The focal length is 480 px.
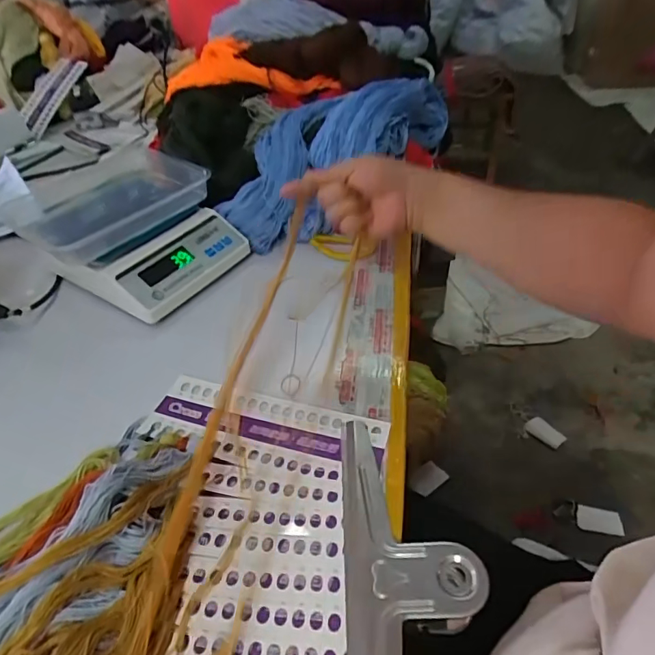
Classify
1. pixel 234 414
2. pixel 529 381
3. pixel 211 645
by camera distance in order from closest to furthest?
1. pixel 211 645
2. pixel 234 414
3. pixel 529 381

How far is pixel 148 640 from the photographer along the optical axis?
1.082ft

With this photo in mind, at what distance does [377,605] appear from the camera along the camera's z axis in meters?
0.358

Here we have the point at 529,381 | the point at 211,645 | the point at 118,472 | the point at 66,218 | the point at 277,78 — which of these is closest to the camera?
the point at 211,645

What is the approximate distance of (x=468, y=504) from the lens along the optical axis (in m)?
1.039

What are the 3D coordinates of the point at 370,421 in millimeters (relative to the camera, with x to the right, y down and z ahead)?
(43, 95, 481)

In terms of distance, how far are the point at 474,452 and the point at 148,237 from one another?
0.869 m

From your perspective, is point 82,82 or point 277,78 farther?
point 82,82

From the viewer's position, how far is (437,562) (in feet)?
1.230

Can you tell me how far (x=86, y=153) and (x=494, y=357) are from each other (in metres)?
1.127

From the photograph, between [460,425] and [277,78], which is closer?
[277,78]

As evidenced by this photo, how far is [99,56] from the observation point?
1244 mm

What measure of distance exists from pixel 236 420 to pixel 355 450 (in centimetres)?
12.7

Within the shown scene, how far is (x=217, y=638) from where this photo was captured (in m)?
0.349

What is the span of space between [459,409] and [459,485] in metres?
0.196

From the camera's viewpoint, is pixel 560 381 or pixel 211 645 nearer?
pixel 211 645

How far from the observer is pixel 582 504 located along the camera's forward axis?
3.355 feet

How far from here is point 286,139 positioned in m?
0.695

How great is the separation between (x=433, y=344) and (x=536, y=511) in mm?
502

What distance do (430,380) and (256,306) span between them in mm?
400

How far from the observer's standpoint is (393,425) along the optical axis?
47.4 cm

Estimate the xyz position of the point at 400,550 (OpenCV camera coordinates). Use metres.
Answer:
(0.059, 0.180, 0.385)

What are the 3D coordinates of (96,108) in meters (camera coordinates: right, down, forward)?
(-0.521, -0.494, 1.073)
